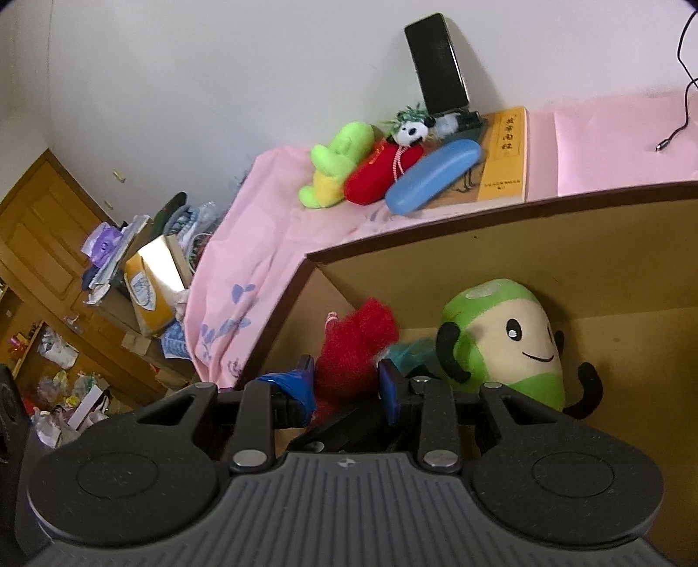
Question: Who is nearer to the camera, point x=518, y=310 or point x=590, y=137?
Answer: Point x=518, y=310.

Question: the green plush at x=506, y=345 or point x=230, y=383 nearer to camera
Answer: The green plush at x=506, y=345.

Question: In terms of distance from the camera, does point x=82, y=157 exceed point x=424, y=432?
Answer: Yes.

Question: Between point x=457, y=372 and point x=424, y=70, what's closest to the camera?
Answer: Point x=457, y=372.

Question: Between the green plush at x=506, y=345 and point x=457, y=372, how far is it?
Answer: 1.2 inches.

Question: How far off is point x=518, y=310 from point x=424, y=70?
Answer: 16.7 inches.

